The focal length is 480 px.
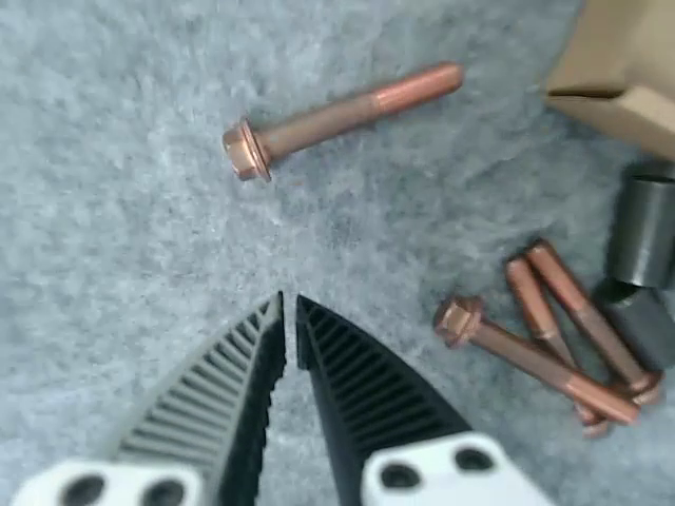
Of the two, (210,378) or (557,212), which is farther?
(557,212)

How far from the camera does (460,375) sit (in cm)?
17.2

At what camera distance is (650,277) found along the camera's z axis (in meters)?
0.153

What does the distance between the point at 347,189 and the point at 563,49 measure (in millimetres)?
78

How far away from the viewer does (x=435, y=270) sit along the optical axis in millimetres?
161

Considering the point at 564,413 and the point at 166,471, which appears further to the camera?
the point at 564,413

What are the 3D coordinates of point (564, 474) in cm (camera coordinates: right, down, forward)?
(9.0, 8.5, 18.4)

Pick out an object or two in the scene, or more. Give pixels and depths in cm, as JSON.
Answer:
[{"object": "lone copper bolt", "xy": [338, 111], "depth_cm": 13.9}]

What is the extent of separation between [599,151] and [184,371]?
0.466ft

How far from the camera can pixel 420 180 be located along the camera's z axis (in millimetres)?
154

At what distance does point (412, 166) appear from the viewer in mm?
153

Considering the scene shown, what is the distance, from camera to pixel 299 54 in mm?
144

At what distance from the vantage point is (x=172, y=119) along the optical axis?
14.5 cm

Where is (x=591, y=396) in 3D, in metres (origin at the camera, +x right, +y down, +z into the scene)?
(0.086, 0.048, 0.158)

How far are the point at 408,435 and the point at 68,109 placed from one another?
13.2 centimetres

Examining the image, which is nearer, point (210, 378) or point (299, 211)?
point (210, 378)

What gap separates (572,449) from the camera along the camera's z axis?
0.593ft

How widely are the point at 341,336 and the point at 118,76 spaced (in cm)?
10.0
